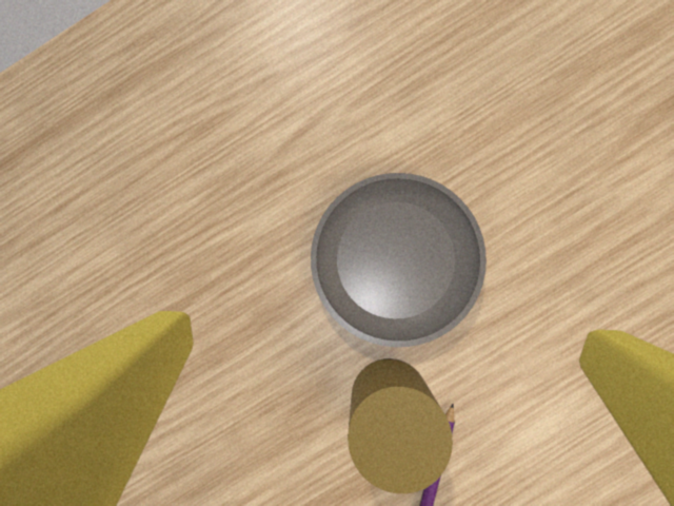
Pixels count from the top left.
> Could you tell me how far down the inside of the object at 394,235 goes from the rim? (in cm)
1.3 cm
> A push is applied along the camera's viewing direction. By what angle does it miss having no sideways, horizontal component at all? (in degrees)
5°
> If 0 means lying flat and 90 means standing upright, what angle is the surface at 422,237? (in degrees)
0°
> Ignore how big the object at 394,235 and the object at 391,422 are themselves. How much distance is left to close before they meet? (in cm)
1.0 cm
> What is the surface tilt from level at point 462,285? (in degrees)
40°
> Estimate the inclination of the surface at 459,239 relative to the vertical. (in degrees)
54°
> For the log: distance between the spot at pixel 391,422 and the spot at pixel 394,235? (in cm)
11.6 cm
